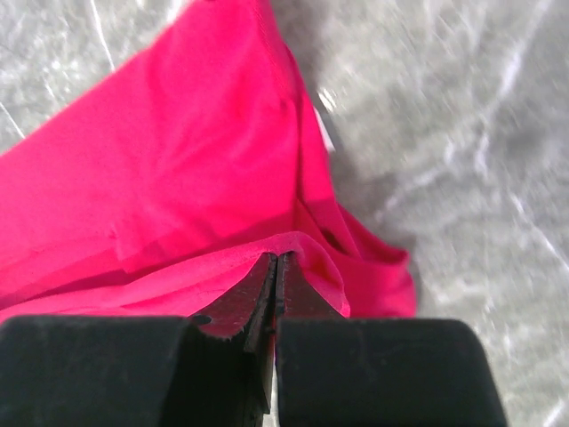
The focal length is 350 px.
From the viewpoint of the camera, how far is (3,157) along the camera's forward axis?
328mm

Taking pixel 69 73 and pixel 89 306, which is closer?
pixel 69 73

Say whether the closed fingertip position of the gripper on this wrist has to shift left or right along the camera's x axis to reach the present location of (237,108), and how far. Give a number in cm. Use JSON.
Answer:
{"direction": "left", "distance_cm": 2.7}

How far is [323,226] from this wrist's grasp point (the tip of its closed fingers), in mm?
72

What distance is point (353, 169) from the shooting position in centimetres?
21.4

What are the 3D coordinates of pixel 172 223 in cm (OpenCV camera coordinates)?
(-9.2, 0.9, 27.0)

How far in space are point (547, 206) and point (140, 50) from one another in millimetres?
270

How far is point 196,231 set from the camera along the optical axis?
264 mm

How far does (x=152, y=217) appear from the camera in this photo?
27.5cm

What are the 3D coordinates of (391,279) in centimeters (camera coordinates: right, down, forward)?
(6.1, 4.2, 21.3)

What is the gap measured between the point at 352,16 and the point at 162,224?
19.7 centimetres

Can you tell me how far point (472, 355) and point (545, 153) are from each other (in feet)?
0.61

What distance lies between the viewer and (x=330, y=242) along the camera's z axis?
21.7 cm

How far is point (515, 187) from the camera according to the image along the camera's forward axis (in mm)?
184

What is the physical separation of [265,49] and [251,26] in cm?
1.3

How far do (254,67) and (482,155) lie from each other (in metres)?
0.13

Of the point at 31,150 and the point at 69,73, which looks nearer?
the point at 69,73

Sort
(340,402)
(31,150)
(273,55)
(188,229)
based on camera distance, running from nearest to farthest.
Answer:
1. (340,402)
2. (273,55)
3. (188,229)
4. (31,150)

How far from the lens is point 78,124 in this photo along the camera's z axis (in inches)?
10.93

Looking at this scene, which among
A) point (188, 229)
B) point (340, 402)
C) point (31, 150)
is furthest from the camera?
point (31, 150)

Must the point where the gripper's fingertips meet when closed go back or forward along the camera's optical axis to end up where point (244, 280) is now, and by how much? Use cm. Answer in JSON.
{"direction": "back", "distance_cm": 4.5}

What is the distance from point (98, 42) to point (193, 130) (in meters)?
0.10

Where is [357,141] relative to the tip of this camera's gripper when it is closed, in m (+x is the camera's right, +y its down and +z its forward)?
(0.044, -0.060, 0.058)

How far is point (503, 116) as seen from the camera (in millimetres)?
176

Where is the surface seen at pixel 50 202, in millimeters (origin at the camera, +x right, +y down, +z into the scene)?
(-225, -9, 322)

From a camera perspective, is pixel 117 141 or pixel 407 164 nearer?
pixel 407 164

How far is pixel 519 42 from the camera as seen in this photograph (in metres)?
0.16
